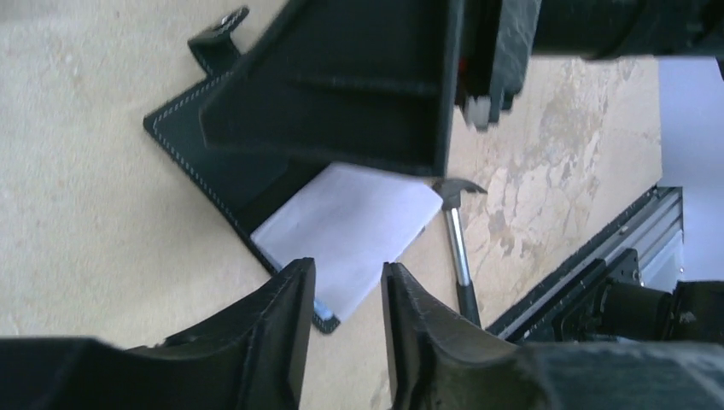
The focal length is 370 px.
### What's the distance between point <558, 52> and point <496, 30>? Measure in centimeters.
The distance is about 3.6 cm.

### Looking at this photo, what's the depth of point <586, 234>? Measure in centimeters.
Close to 43.1 cm.

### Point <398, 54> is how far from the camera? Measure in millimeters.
It's about 97 mm away.

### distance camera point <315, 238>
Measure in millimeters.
I'd estimate 201 mm.

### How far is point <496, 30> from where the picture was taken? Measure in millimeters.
Close to 100 mm.

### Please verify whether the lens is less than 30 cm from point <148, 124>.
yes

